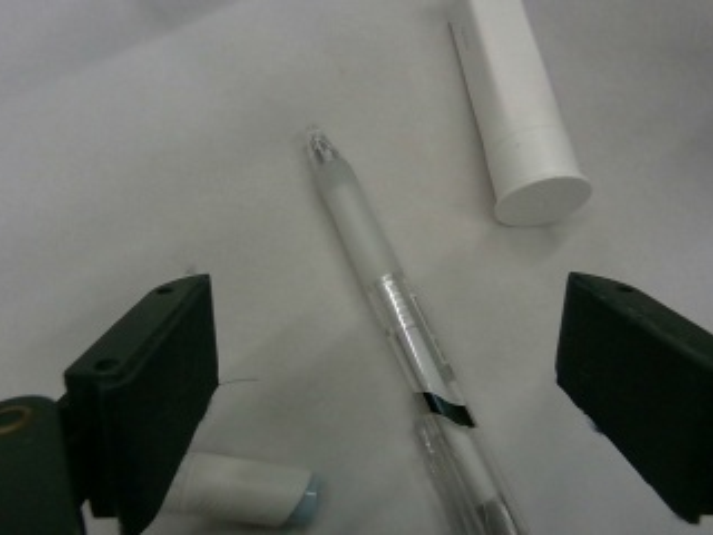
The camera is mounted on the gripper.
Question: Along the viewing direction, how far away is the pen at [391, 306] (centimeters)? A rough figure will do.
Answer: 13

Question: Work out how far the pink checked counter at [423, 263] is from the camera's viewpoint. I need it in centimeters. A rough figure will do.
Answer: not found

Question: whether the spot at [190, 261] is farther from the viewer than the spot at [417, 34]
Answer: no

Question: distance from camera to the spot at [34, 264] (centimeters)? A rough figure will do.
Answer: 13

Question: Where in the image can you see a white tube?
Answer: [522, 110]

